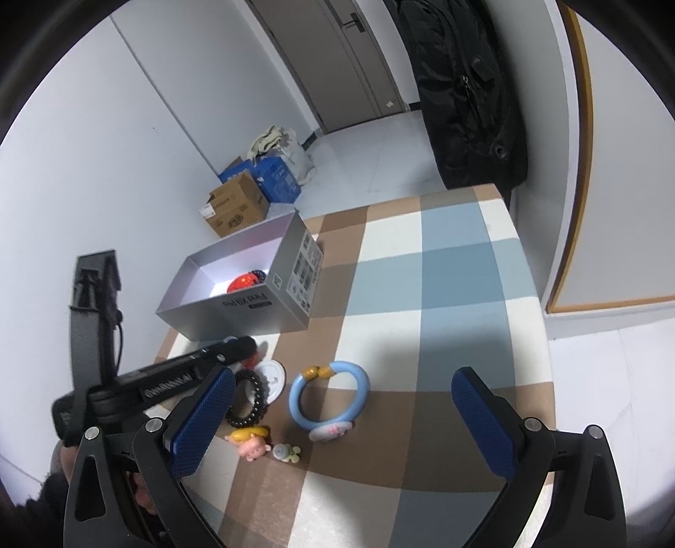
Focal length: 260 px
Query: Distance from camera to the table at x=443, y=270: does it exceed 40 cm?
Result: No.
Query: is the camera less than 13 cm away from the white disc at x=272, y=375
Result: No.
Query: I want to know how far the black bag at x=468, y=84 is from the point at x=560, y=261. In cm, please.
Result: Somewhere around 28.7 cm.
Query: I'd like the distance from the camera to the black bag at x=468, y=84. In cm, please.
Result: Depth: 23.7 cm.
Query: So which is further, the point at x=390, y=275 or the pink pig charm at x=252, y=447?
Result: The point at x=390, y=275 sits farther back.
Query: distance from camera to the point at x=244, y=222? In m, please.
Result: 1.118 m, roughly.
